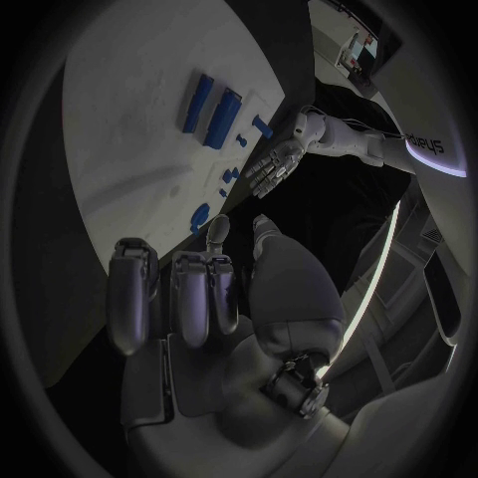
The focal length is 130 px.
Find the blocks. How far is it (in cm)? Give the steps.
Location: (224, 114)
Edges: (210, 146), (234, 93)
Size in the image = √((234 − 210)² + (146 − 93)²) = 58 px
Physical size ≈ 6.2 cm
Depth = focal length × physical size ÷ size in the image = 130 × 6.2 ÷ 58 = 13.9 cm
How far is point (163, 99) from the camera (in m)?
0.084
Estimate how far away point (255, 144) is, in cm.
32.1
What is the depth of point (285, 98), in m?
0.255
